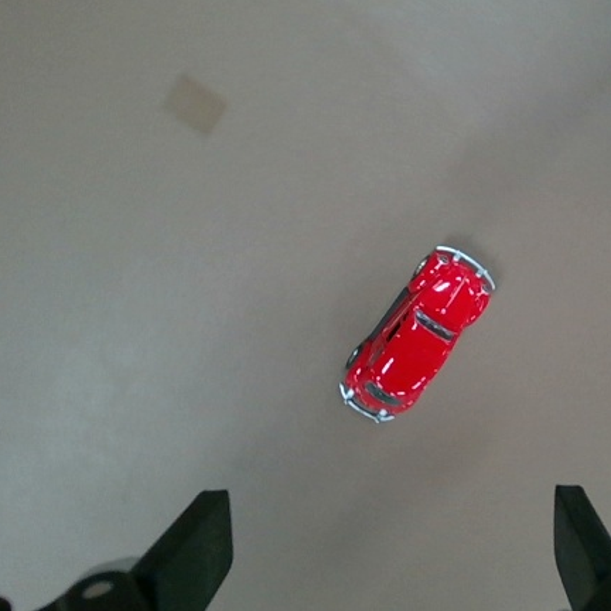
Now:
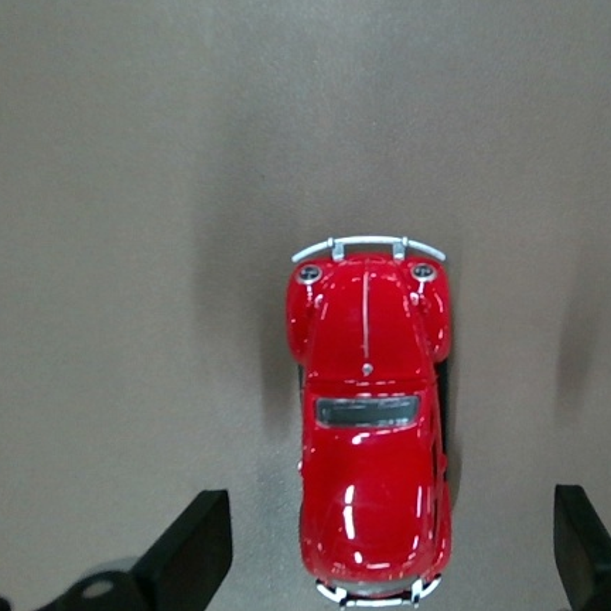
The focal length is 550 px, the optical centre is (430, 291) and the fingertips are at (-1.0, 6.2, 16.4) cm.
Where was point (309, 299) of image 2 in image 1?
[438, 270]
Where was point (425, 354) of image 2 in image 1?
[465, 321]
